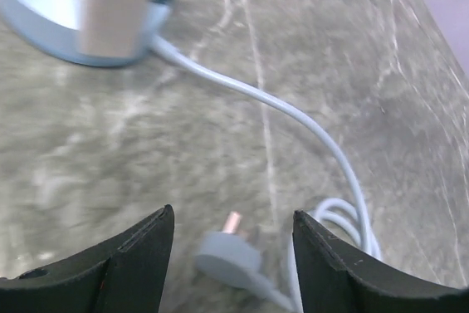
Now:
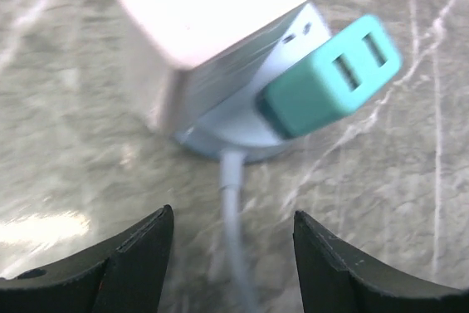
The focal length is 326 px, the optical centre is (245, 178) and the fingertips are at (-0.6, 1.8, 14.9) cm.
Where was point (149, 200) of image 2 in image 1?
out of view
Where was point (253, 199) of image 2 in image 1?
[78, 134]
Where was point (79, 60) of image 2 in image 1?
out of view
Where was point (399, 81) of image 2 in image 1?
[215, 28]
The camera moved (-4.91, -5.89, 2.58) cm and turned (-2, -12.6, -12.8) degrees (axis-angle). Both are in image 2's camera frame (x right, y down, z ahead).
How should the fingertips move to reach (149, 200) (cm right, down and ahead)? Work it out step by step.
Same point in image 1: out of view, so can't triangulate
Estimated depth ≈ 15.3 cm
Right of the camera = (x − centre x) × depth ÷ focal length = (149 − 245) × 15.3 ÷ 326 = -4.5 cm
Down from the camera = (y − centre y) × depth ÷ focal length = (200 − 178) × 15.3 ÷ 326 = 1.0 cm
From the fingertips = (right, down, depth) − fingertips = (-4.5, 1.0, 15.3) − (-0.6, 1.8, 14.9) = (-3.9, -0.8, 0.4) cm
If I closed now, would that point be between the fingertips? maybe
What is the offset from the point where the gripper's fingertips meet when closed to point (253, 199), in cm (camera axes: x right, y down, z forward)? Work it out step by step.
Same point in image 1: (78, 134)
Lens distortion: small
Without the rotation = (78, 134) rotated by (2, 12.6, 12.8) degrees = (173, 100)
Disparity in y = 100 − 199 = -99 px
Pixels from centre = 100 − 178 = -78 px
Depth = (focal length × move down − pixels from centre × move ahead) ÷ disparity = (326 × (-5.89) − (-78) × 2.58) ÷ (-99) = (-1920.14 − (-201.24)) ÷ (-99) = -1718.9 ÷ (-99) = 17.4 cm
Right of the camera = (x − centre x) × depth ÷ focal length = (253 − 245) × 17.4 ÷ 326 = 0.4 cm
Down from the camera = (y − centre y) × depth ÷ focal length = (199 − 178) × 17.4 ÷ 326 = 1.1 cm
From the fingertips = (right, down, depth) − fingertips = (0.4, 1.1, 17.4) − (-0.6, 1.8, 14.9) = (1.0, -0.7, 2.5) cm
If I closed now, would that point be between the fingertips? no
